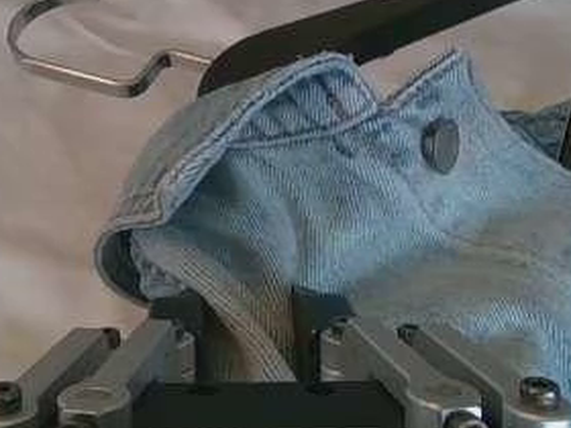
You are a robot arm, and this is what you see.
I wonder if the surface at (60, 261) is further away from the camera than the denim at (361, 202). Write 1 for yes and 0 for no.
1
